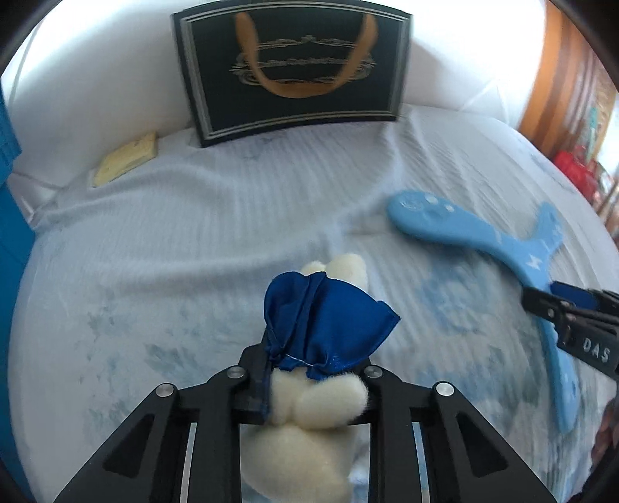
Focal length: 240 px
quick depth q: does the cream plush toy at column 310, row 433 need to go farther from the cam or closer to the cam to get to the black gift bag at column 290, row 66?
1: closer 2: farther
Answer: 2: farther
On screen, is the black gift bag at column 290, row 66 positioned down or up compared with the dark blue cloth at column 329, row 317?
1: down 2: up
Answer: 2: up
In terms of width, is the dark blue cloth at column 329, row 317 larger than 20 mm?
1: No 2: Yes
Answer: 2: Yes
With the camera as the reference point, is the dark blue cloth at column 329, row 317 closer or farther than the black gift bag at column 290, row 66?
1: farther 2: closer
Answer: 2: closer
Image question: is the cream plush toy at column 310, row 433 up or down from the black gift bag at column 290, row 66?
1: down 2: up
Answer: 1: down
